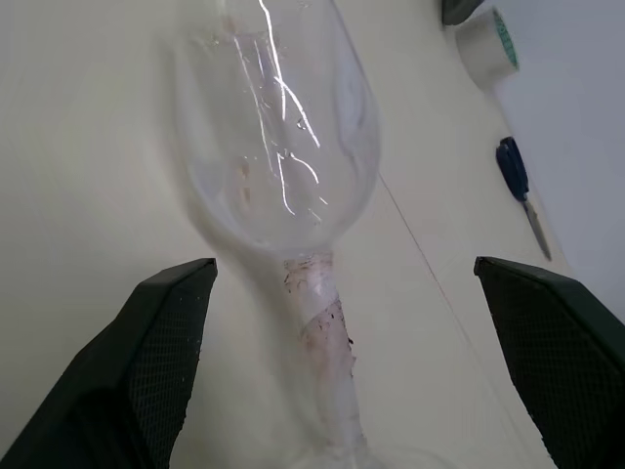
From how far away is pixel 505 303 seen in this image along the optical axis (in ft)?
0.287

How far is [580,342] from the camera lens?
0.209 feet

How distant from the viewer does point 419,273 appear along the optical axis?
0.921 ft

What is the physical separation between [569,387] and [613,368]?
0.46 inches

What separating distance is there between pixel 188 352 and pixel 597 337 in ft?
0.247

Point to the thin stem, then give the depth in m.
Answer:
(317, 323), 0.140 m

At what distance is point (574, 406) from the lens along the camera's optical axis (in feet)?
0.217

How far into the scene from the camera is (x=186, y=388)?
0.080 meters

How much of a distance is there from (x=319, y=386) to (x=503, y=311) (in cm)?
7.7

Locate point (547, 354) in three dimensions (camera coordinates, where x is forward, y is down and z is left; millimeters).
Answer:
(73, 22, -46)

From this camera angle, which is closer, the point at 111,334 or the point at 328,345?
the point at 111,334

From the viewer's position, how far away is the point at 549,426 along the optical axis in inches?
2.88

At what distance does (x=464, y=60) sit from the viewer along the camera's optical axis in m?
0.589

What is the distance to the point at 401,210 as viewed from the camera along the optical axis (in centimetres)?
28.4

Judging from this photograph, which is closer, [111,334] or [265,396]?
[111,334]

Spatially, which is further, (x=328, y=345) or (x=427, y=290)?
(x=427, y=290)

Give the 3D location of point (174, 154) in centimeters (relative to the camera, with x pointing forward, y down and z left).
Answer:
(15.1, -3.2, 5.1)

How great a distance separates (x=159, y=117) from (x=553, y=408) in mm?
154
